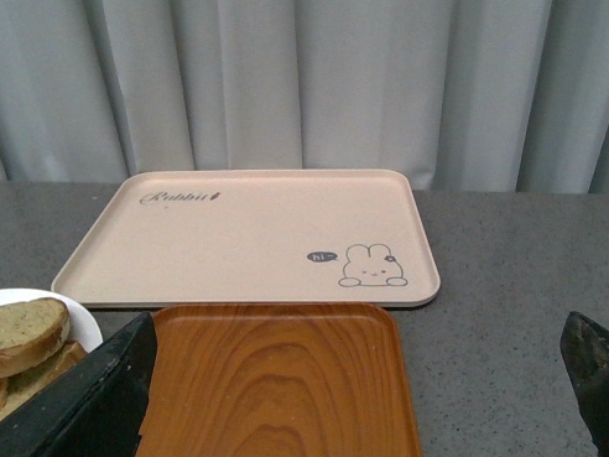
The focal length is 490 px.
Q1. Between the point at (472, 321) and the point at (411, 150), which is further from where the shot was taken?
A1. the point at (411, 150)

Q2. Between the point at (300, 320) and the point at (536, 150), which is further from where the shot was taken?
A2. the point at (536, 150)

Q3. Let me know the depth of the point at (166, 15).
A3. 56 centimeters

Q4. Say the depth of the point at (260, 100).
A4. 61 centimeters

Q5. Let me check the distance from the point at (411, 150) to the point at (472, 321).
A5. 27 centimeters

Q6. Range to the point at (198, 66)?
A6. 60 centimeters

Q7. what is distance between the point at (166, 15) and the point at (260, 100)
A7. 14 centimeters

